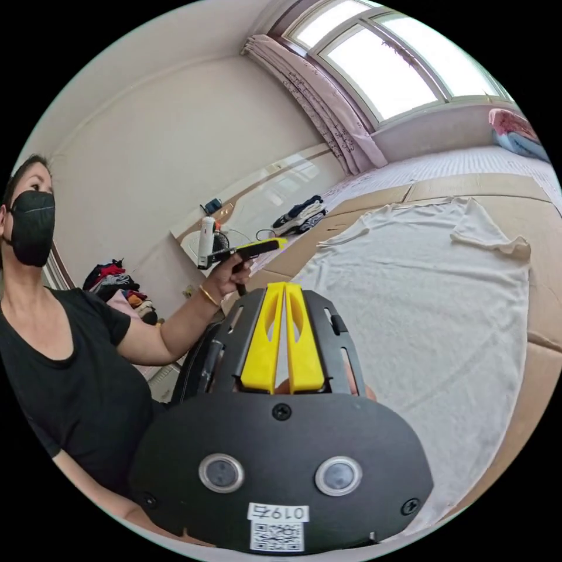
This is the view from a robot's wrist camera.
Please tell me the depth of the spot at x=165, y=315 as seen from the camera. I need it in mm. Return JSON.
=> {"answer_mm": 1662}
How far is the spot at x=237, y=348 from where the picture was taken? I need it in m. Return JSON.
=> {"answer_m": 0.073}
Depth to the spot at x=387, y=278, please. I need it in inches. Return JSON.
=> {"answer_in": 13.9}
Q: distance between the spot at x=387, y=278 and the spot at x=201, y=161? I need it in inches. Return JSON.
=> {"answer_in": 87.0}
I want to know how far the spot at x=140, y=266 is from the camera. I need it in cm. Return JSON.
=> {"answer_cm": 144.3}
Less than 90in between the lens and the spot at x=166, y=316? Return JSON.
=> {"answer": true}
